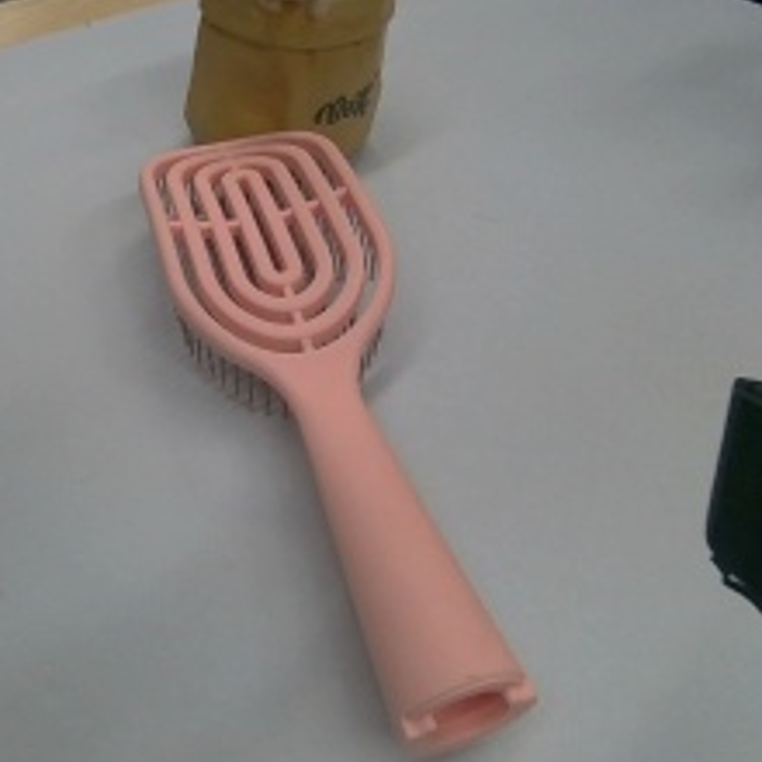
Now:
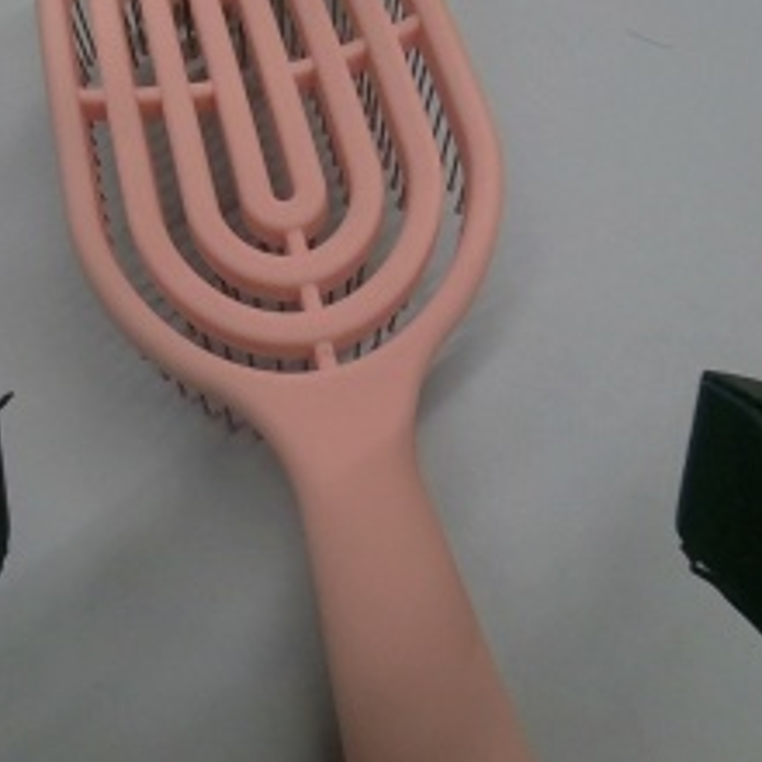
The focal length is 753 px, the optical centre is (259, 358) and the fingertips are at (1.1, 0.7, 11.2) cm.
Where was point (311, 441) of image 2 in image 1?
[304, 386]
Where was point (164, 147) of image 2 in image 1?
[213, 251]
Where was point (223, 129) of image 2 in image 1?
[245, 241]
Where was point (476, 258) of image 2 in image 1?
[384, 293]
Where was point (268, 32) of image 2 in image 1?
[266, 199]
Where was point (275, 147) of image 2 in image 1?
[274, 250]
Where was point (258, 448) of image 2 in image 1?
[270, 418]
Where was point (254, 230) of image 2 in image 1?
[265, 287]
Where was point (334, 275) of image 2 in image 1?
[309, 306]
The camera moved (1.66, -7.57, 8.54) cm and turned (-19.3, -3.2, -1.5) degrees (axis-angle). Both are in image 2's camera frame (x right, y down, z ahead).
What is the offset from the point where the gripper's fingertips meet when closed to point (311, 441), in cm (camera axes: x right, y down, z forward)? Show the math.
In image 1: (304, 386)
Lens distortion: small
Without the rotation = (304, 386) rotated by (19.3, 3.2, 1.5) degrees = (353, 127)
Parallax in y = 127 - 441 = -314 px
Pixels from centre = 127 - 358 = -231 px
Depth = (focal length * move down - pixels from centre * move ahead) / parallax = (753 * (-7.57) - (-231) * 8.54) / (-314) = (-5700.21 - (-1972.74)) / (-314) = -3727.47 / (-314) = 11.9 cm
Right of the camera = (x - centre x) * depth / focal length = (311 - 259) * 11.9 / 753 = 0.8 cm
Down from the camera = (y - centre y) * depth / focal length = (441 - 358) * 11.9 / 753 = 1.3 cm
Offset = (right, down, depth) - fingertips = (0.8, 1.3, 11.9) - (1.1, 0.7, 11.2) = (-0.3, 0.6, 0.7) cm
Would the fingertips close on that exact spot? yes
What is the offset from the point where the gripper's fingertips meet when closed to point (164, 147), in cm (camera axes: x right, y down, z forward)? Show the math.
In image 1: (213, 251)
Lens distortion: small
Without the rotation = (213, 251) rotated by (19.3, 3.2, 1.5) degrees = (259, -32)
Parallax in y = -32 - 147 = -179 px
Pixels from centre = -32 - 358 = -390 px
Depth = (focal length * move down - pixels from centre * move ahead) / parallax = (753 * (-7.57) - (-390) * 8.54) / (-179) = (-5700.21 - (-3330.6)) / (-179) = -2369.61 / (-179) = 13.2 cm
Right of the camera = (x - centre x) * depth / focal length = (164 - 259) * 13.2 / 753 = -1.7 cm
Down from the camera = (y - centre y) * depth / focal length = (147 - 358) * 13.2 / 753 = -3.7 cm
Offset = (right, down, depth) - fingertips = (-1.7, -3.7, 13.2) - (1.1, 0.7, 11.2) = (-2.8, -4.4, 2.0) cm
Would the fingertips close on that exact spot? no
